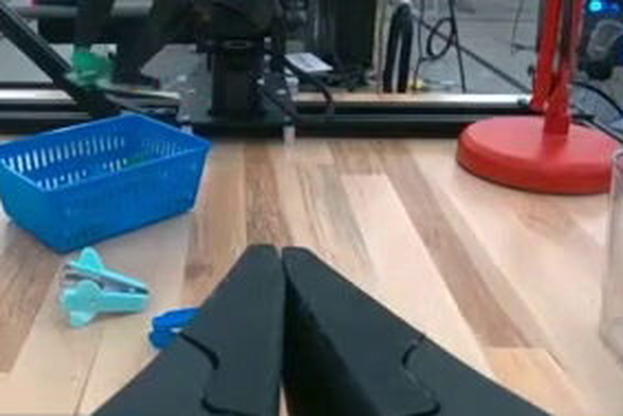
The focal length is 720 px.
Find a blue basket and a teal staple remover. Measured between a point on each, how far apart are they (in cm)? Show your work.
Blue basket: pixel (95, 179), depth: about 50.0 cm
Teal staple remover: pixel (102, 291), depth: about 43.2 cm
Offset across the image: about 6.7 cm
Depth offset = 50.0 - 43.2 = 6.8 cm
Total distance = sqrt(offset across the image^2 + depth offset^2) = sqrt(6.7^2 + 6.8^2) = 9.5 cm
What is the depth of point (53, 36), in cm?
115.9
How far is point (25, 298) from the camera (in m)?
0.459
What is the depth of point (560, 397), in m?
0.367
